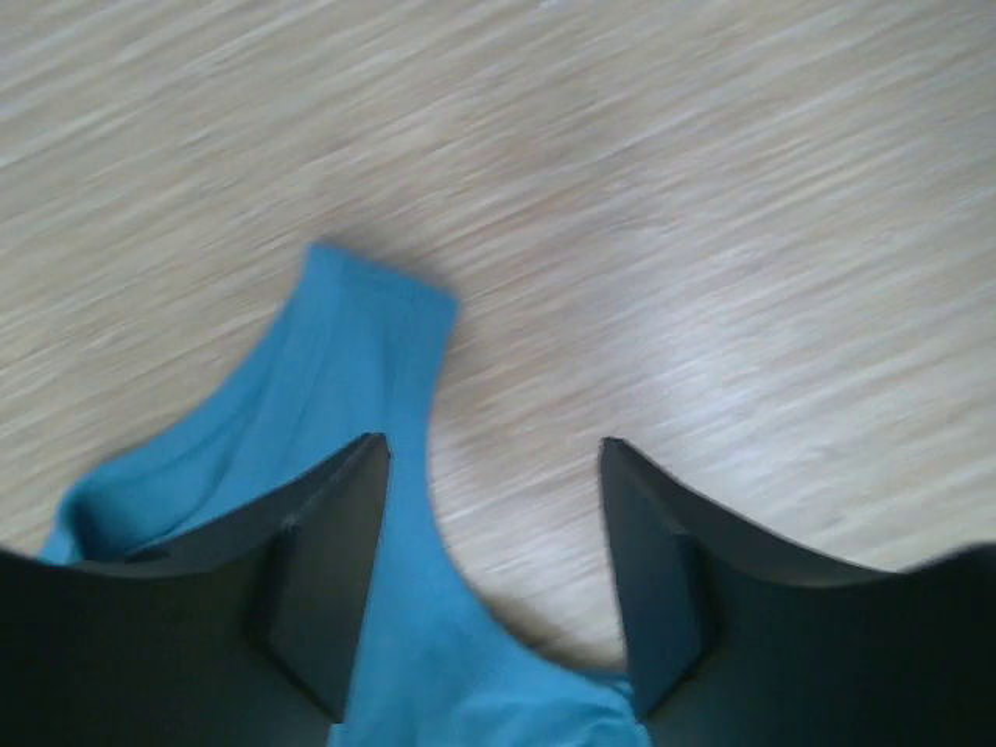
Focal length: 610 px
Looking at the image, is the cloth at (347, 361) situated on the gripper's left or right? Reply in plain English. It's left for the cloth.
What is the distance between the camera and the cloth (inches)? Reply in plain English. About 11in from the camera.
